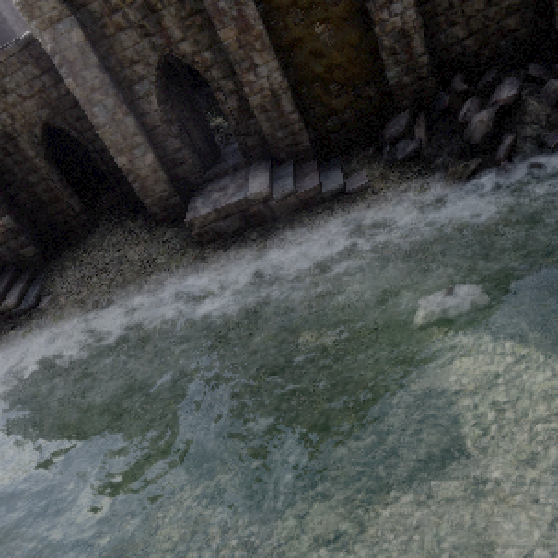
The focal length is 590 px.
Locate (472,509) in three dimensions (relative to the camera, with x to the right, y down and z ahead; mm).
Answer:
(3422, 4073, 9758)

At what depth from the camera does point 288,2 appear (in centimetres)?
1879

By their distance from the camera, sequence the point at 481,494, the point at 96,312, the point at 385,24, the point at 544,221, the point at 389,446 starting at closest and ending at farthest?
the point at 481,494
the point at 389,446
the point at 544,221
the point at 385,24
the point at 96,312

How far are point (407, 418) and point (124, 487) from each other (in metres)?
6.93

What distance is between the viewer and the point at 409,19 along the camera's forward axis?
734 inches

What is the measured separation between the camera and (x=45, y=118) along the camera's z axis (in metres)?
21.6

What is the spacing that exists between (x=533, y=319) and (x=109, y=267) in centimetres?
1464

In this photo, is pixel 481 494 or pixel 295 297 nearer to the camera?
pixel 481 494

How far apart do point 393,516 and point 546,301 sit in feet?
20.6

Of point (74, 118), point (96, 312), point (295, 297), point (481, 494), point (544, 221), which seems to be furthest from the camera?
point (74, 118)

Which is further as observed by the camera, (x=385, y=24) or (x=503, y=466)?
(x=385, y=24)

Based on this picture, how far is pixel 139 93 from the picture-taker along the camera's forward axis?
20.3m

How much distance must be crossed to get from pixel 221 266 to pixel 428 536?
11.7 meters

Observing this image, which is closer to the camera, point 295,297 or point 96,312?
point 295,297

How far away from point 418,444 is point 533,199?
8.37 metres

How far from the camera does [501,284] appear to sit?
14.2m

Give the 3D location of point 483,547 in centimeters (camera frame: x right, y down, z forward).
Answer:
(340, 447, 907)

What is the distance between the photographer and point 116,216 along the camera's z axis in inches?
940

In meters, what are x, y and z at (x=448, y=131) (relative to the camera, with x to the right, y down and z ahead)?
(5.25, -4.34, 18.98)

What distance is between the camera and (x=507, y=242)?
15.5 meters

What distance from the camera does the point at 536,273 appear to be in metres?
14.1

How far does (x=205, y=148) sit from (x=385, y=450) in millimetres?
13993

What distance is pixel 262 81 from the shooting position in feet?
64.4
